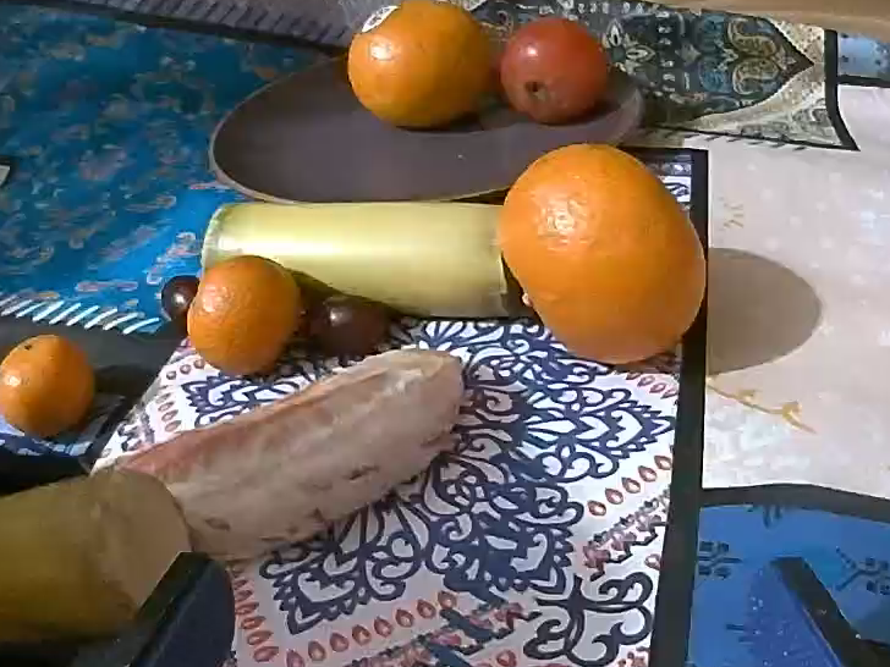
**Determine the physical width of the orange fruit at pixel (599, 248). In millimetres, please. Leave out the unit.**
61

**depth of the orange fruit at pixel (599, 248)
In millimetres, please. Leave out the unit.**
184

